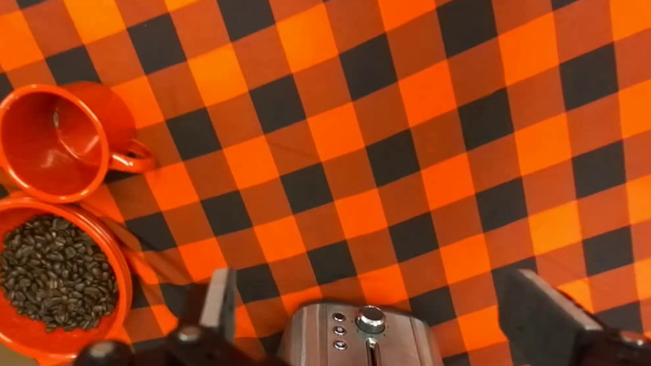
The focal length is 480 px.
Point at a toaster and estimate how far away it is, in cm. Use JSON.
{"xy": [359, 347], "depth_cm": 42.1}
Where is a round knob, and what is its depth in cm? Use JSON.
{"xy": [371, 315], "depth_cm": 43.8}
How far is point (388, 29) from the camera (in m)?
0.384
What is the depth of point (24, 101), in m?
0.369
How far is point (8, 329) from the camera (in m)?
0.471
